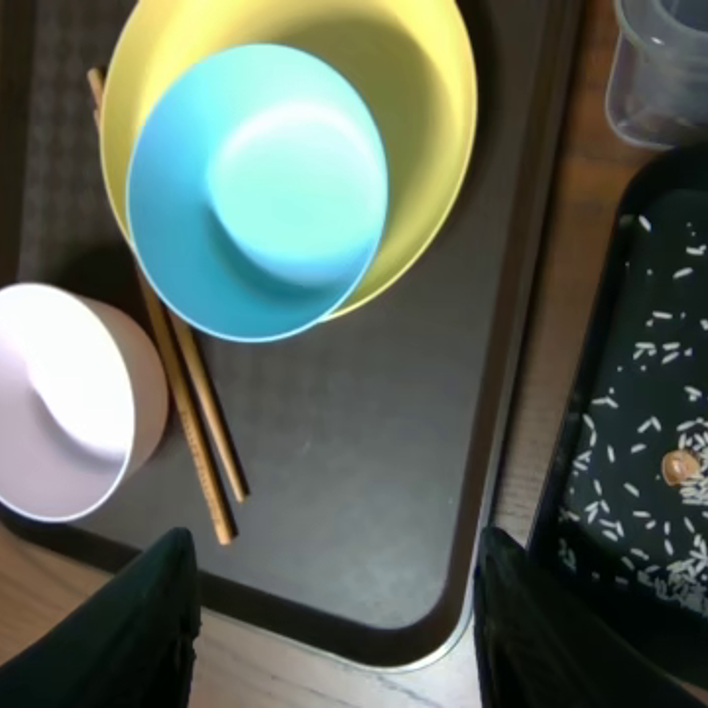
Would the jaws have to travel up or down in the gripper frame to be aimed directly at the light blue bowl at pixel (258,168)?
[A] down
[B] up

[B]

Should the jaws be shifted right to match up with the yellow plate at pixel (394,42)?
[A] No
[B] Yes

[B]

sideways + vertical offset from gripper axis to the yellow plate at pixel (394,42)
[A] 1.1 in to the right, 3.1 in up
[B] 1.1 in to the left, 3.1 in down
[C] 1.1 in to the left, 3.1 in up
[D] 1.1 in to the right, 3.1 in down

[A]

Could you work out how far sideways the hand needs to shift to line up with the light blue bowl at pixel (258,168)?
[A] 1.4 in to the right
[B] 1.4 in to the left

[B]

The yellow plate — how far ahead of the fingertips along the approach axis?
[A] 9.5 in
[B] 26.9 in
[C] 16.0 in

[A]

